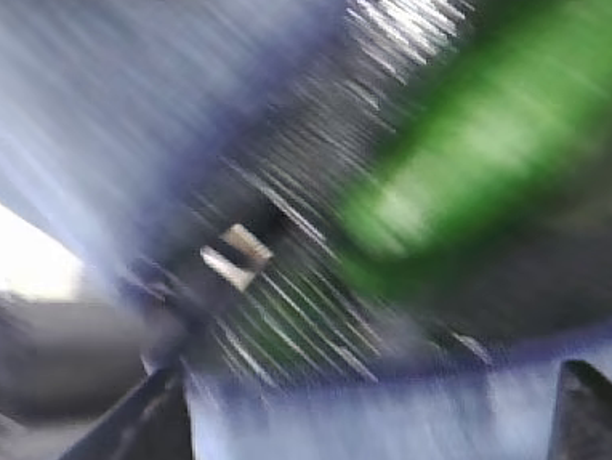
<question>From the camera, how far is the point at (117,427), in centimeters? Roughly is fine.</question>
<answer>Looks like 10 cm.</answer>
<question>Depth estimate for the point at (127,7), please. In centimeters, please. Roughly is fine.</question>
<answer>15 cm from the camera.</answer>
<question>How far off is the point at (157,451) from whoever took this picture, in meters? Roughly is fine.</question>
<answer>Maybe 0.10 m.</answer>
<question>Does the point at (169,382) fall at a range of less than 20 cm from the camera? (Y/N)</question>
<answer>Y</answer>
